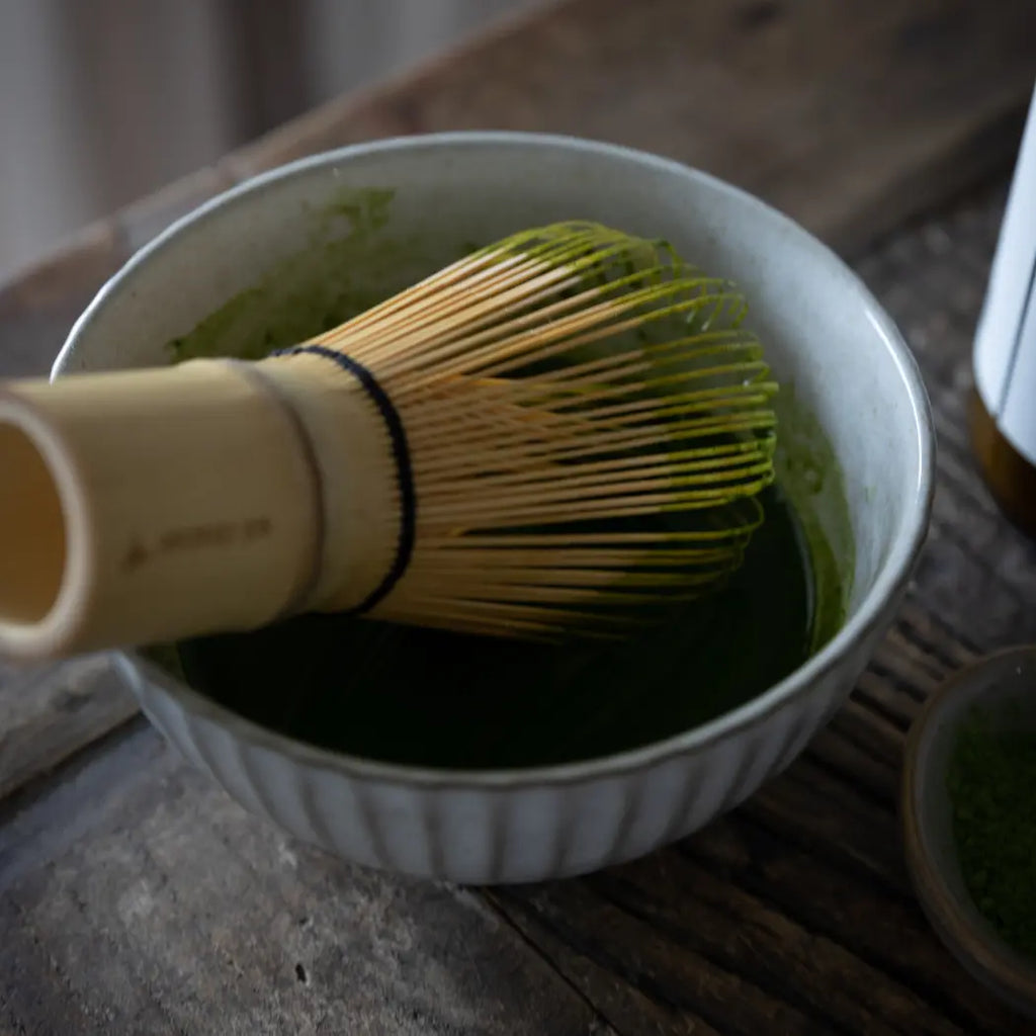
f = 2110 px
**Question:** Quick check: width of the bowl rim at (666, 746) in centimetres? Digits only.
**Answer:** 10.9

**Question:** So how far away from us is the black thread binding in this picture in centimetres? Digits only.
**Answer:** 27.1

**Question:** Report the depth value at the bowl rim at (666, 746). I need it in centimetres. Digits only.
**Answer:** 25.1

